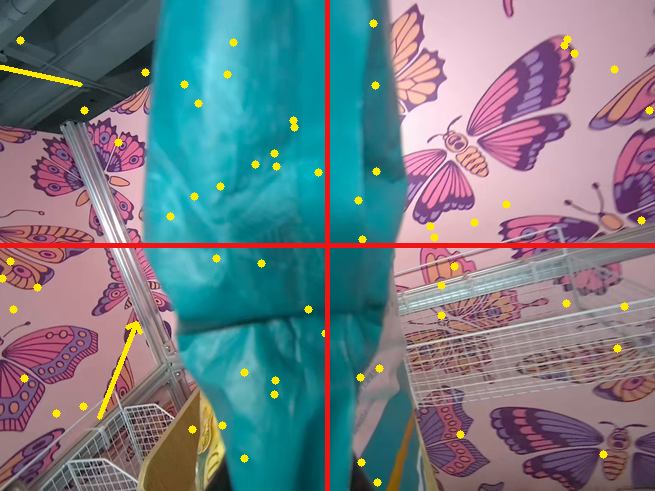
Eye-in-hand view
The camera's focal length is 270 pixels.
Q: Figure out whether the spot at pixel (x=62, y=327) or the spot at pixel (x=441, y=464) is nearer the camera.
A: I'd say the spot at pixel (x=62, y=327).
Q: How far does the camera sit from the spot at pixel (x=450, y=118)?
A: About 0.476 m.
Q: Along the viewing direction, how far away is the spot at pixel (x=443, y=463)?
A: About 0.577 m.
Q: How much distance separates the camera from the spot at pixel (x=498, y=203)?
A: Around 0.486 m.
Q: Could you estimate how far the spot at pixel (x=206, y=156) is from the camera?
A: Roughly 0.046 m.
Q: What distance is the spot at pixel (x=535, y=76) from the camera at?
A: 0.454 m.
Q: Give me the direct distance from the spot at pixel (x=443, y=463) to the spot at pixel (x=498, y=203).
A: roughly 0.474 m
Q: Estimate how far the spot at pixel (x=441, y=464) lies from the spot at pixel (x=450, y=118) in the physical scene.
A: Estimated: 0.602 m.
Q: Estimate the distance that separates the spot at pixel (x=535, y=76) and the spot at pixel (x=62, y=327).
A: Estimated: 0.874 m.
